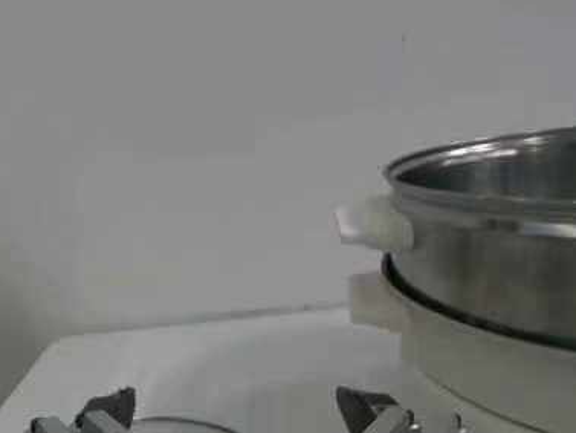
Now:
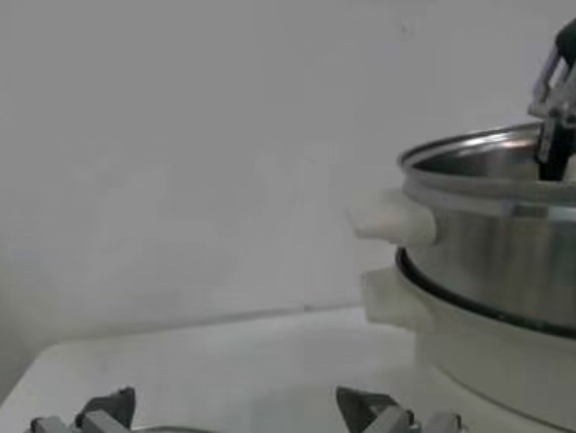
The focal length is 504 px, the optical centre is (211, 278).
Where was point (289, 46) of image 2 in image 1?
[292, 54]
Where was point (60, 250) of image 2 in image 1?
[69, 247]
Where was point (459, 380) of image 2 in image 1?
[436, 379]
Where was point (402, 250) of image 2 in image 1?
[388, 255]
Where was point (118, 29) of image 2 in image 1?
[127, 36]
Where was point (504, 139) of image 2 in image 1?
[494, 150]
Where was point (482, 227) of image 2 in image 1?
[456, 237]
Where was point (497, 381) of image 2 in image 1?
[469, 381]
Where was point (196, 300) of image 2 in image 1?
[199, 298]
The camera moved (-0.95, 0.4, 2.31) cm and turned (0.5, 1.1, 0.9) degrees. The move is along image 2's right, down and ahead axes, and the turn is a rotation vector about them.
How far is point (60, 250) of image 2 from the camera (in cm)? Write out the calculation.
In image 1: (69, 247)
Lens distortion: small
Corrected for the turn = (69, 247) rotated by (-0.5, -1.1, -0.9) degrees = (58, 254)
Parallax in y = 254 − 250 = 4 px, too small to triangulate
Estimated depth ≈ 65.5 cm
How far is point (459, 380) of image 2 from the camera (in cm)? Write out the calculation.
In image 1: (436, 379)
Lens distortion: small
Corrected for the turn = (436, 379) rotated by (-0.5, -1.1, -0.9) degrees = (426, 379)
Parallax in x = 426 − 459 = -33 px
Pixels from centre = 426 − 211 = 215 px
Depth = (focal length × move right − pixels from centre × move ahead) / parallax = (504 × (-0.95) − 215 × 2.31) / (-33) = (-478.8 − 496.65) / (-33) = -975.45 / (-33) = 29.6 cm
